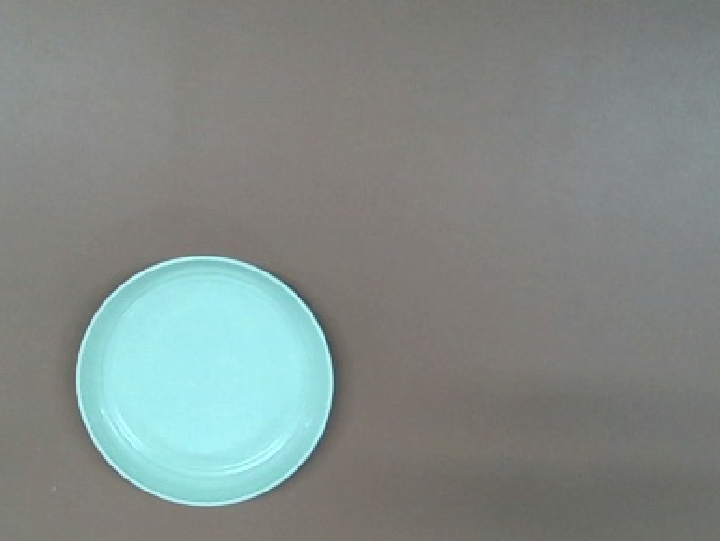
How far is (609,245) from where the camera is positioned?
1.947 ft

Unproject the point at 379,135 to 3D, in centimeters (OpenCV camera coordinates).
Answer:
(1.3, -10.3, 56.7)

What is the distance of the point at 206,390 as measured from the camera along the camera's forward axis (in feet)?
1.855

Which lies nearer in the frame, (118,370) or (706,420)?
(118,370)

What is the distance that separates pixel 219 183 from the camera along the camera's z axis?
0.557 metres

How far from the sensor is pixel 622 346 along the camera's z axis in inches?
23.69

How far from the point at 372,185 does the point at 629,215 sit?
0.666ft

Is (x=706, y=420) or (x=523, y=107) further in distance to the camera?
(x=706, y=420)

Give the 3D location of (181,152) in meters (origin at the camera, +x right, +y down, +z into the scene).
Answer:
(-0.138, -0.091, 0.552)

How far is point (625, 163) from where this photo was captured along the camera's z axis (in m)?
0.589

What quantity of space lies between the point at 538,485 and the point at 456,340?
14.2 centimetres

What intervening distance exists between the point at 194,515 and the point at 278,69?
36.4cm

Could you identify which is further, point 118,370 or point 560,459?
point 560,459

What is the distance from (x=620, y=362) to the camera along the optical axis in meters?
0.603

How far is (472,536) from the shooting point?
1.979ft

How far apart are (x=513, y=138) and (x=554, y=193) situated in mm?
53

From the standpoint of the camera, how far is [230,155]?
556 millimetres

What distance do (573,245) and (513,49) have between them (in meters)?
0.157

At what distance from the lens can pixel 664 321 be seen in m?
0.604

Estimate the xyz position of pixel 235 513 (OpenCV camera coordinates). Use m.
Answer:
(-0.103, 0.203, 0.581)

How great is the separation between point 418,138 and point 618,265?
188 millimetres
